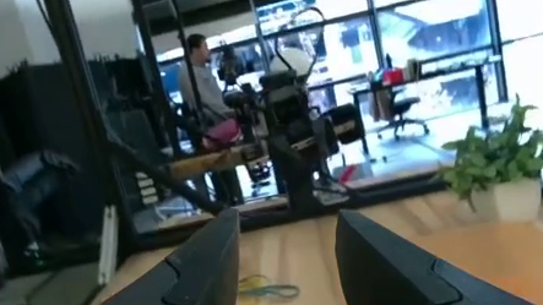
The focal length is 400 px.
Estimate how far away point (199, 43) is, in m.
2.75
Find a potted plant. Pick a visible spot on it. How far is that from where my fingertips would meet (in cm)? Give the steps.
Where the fingertips would meet: at (296, 230), depth: about 10.9 cm
Potted plant: at (501, 158), depth: about 51.2 cm
Forward = object depth - fingertip depth = 51.2 - 10.9 = 40.3 cm
Right of the fingertips: about 30.4 cm
Down from the fingertips: about -2.3 cm
Total distance = sqrt(forward^2 + right^2 + down^2) = sqrt(40.3^2 + 30.4^2 + (-2.3)^2) = 50.5 cm
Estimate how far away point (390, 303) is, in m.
0.08
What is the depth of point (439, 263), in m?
0.08
